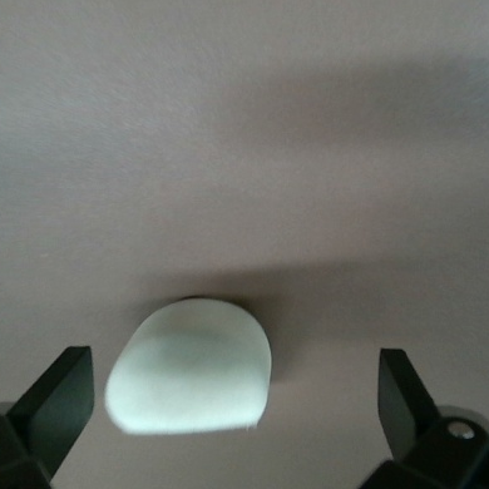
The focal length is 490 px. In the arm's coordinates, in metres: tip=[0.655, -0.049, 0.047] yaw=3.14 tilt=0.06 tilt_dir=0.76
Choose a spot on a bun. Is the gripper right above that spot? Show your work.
Bun: at (189, 369)
Where the gripper would land: (240, 354)
Error right in the picture ≈ -0.017 m
Error up in the picture ≈ -0.002 m
Picture right, in the arm's axes = (cos(yaw), sin(yaw)) = (cos(3.14), sin(3.14)) = (-1.000, 0.002)
Picture up, in the arm's axes = (-sin(yaw), cos(yaw)) = (-0.002, -1.000)
Move = error right × picture right + error up × picture up = -0.017 × (-1.000, 0.002) + (-0.002) × (-0.002, -1.000) = (0.017, 0.002) m
New position = tip + move = (0.655, -0.049) + (0.017, 0.002) = (0.672, -0.047) m
Length of the move = √(0.017² + 0.002²) = 0.017 m
Lined up (within 0.02 m)? 0.017 < 0.02, so yes
